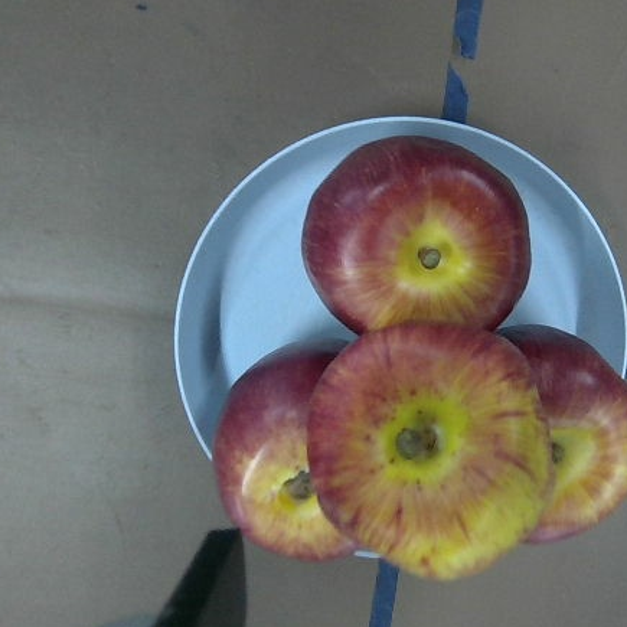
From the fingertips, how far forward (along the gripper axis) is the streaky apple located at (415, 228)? 5.6 cm
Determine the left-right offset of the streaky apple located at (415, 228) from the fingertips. left by 0.6 cm
